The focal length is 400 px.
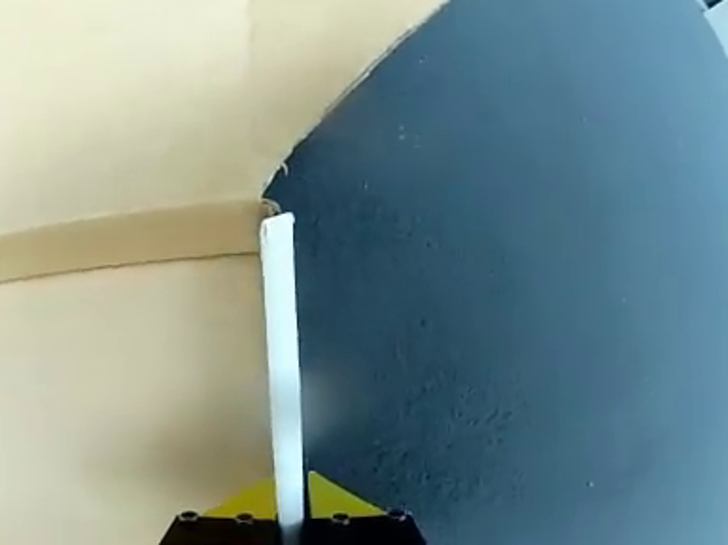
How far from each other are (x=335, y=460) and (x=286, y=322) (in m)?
0.055

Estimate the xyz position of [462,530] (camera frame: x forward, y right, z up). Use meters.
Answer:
(0.110, 0.036, -0.083)

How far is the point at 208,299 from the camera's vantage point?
0.097m

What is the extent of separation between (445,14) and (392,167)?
0.075 metres

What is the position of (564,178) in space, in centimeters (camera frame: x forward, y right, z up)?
(13.0, 7.3, 3.6)

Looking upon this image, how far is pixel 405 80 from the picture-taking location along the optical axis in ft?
0.398

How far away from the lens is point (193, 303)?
95mm

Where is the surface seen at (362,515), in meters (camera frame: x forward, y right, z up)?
(0.073, 0.001, -0.051)

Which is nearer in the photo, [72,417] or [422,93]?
[72,417]

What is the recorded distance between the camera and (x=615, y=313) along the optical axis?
0.425 feet

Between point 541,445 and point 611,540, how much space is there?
0.257 feet

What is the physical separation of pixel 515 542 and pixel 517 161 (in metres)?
0.133

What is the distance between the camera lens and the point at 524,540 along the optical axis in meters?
0.114

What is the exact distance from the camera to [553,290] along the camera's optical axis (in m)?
0.124

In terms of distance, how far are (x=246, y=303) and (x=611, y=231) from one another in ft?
0.438

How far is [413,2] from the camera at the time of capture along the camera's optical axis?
0.126 m

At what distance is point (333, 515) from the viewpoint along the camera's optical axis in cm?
7.2

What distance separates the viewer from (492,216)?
4.78 inches

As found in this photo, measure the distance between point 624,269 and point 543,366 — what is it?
56 millimetres

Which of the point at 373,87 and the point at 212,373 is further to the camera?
the point at 373,87

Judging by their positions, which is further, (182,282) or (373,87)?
(373,87)
